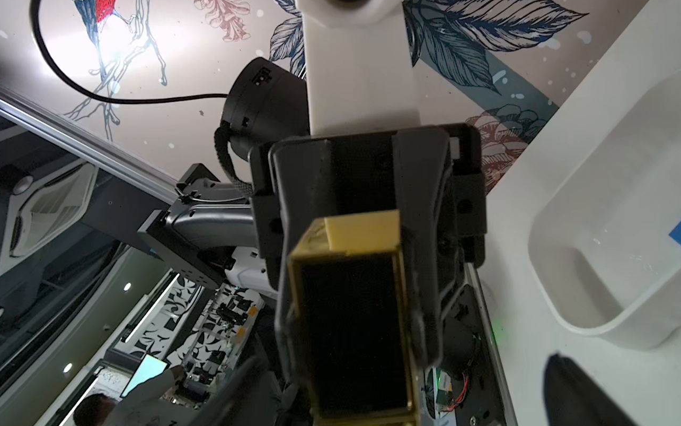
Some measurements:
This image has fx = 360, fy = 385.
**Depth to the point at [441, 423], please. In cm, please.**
roughly 48.4 cm

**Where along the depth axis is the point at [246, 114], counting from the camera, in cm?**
roughly 22.4 cm

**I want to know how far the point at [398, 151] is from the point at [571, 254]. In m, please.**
roughly 0.352 m

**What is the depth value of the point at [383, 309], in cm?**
roughly 7.6 cm

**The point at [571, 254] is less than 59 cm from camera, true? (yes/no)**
yes

